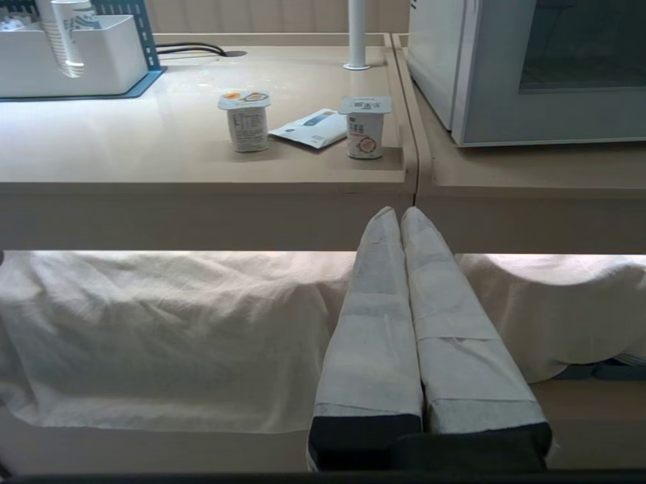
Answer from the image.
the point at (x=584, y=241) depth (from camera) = 51.4 centimeters
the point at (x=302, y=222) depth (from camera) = 53.2 centimeters
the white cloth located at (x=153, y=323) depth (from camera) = 81.5 centimeters
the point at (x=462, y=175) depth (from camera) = 50.1 centimeters
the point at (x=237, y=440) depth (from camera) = 82.1 centimeters
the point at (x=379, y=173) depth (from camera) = 50.4 centimeters
